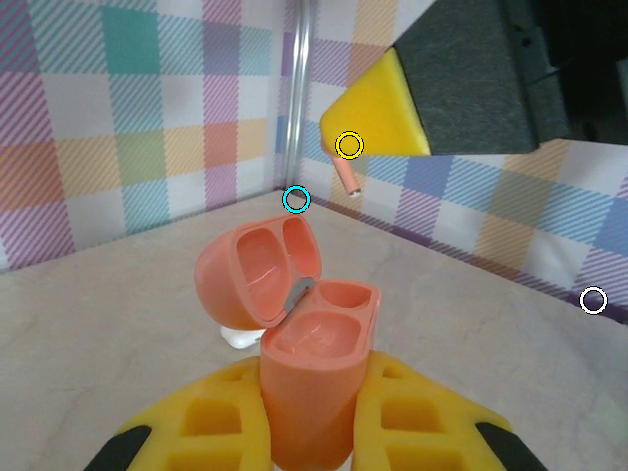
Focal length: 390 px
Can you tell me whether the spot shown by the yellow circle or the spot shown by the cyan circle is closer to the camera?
The spot shown by the yellow circle
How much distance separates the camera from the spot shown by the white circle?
66.3 centimeters
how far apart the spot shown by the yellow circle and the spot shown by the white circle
72.7 centimeters
